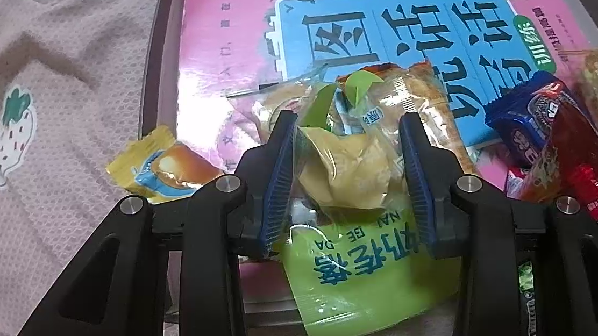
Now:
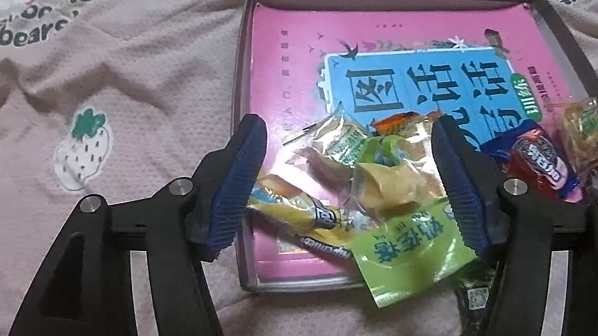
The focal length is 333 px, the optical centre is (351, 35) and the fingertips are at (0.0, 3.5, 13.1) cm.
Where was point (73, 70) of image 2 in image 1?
out of view
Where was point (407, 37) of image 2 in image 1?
out of view
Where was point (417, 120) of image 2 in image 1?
[396, 75]
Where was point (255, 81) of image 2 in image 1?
[186, 36]
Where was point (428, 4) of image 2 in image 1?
out of view
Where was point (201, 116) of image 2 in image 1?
[125, 86]
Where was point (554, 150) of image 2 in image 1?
[579, 109]
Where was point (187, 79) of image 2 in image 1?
[111, 42]
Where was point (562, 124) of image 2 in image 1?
[583, 76]
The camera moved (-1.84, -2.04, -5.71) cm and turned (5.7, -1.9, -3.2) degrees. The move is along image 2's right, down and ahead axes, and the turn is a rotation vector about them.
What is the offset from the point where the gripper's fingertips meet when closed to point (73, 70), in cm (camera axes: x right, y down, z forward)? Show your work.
Same point in image 1: out of view, so can't triangulate
Depth: about 19.3 cm
Right of the camera: about -21.9 cm
Down from the camera: about 2.8 cm
Offset = (right, down, depth) - fingertips = (-21.9, 2.8, 19.3) - (0.0, 3.5, 13.1) = (-21.9, -0.7, 6.2) cm
Is that point where the fingertips would close? no
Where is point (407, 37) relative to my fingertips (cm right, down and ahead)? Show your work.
Same point in image 1: out of view, so can't triangulate
Depth: about 28.9 cm
Right of the camera = (x - centre x) * depth / focal length = (407 - 351) * 28.9 / 333 = 4.9 cm
Down from the camera = (y - centre y) * depth / focal length = (37 - 35) * 28.9 / 333 = 0.2 cm
Offset = (right, down, depth) - fingertips = (4.9, 0.2, 28.9) - (0.0, 3.5, 13.1) = (4.9, -3.3, 15.8) cm
Is that point where the fingertips would close? no
